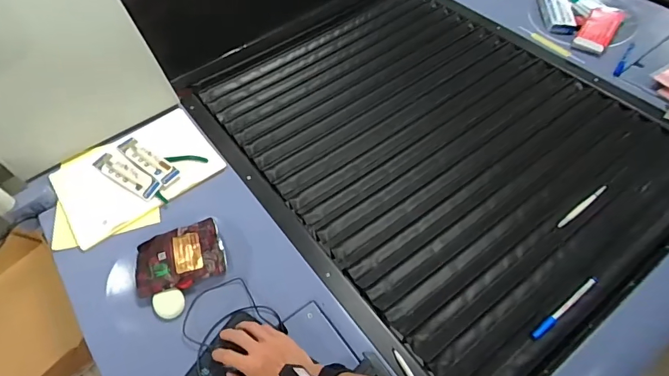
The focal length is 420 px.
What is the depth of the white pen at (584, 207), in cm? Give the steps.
Edges: (557, 228), (606, 185)
True size across the line of sight ≈ 12.1 cm
Apparent size = √((606 − 557)² + (228 − 185)²) = 65 px
Distance from the camera = focal length × true size / apparent size = 420 × 12.1 / 65 = 78.2 cm
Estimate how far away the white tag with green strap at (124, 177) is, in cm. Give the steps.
Edges: (99, 156), (163, 201)
True size across the line of sight ≈ 16.3 cm
Apparent size = √((163 − 99)² + (201 − 156)²) = 78 px
Distance from the camera = focal length × true size / apparent size = 420 × 16.3 / 78 = 87.8 cm
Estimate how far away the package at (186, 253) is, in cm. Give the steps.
Edges: (135, 274), (223, 245)
True size across the line of sight ≈ 17.3 cm
Apparent size = √((223 − 135)² + (274 − 245)²) = 93 px
Distance from the camera = focal length × true size / apparent size = 420 × 17.3 / 93 = 78.1 cm
